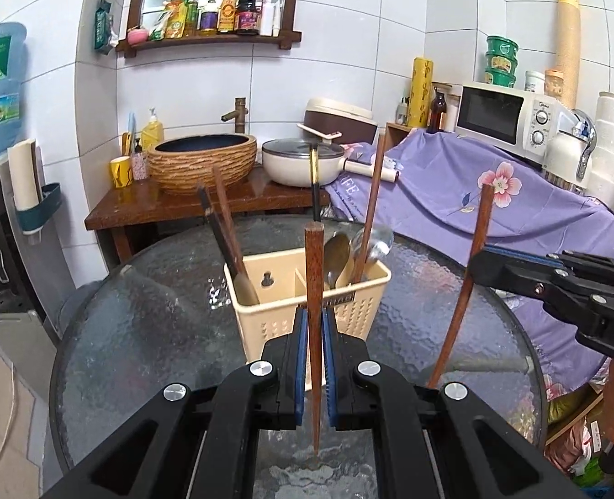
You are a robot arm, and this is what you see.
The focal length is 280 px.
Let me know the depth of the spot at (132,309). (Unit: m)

0.390 m

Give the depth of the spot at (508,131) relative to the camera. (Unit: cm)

75.3 cm

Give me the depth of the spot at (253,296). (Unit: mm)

248 mm

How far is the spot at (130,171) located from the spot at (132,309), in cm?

75.9 cm

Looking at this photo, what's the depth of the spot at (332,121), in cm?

97.0 cm

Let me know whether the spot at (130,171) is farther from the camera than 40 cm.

Yes

